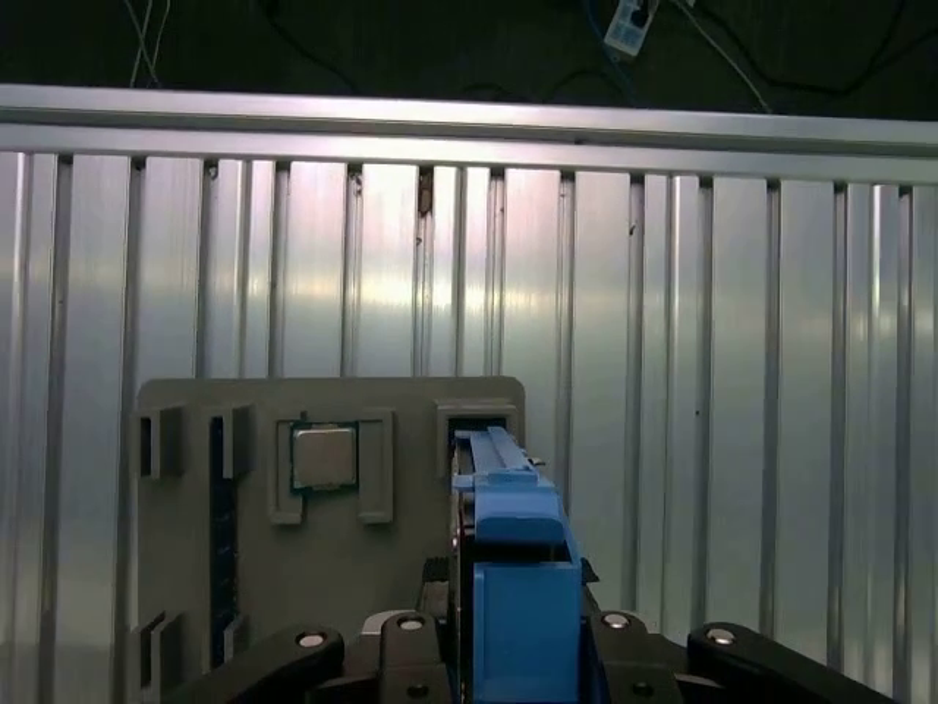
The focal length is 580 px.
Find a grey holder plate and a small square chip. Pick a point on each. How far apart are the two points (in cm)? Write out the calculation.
Grey holder plate: pixel (381, 571), depth ≈ 31.1 cm
Small square chip: pixel (324, 456), depth ≈ 30.2 cm
Offset in the image plane ≈ 6.9 cm
Depth offset = 31.1 − 30.2 = 0.9 cm
Straight-line distance = √(offset in the image plane² + depth offset²) = √(6.9² + 0.9²) = 7.0 cm
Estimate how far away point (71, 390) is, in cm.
31.7
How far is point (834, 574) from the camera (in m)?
0.332
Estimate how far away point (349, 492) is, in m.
0.311
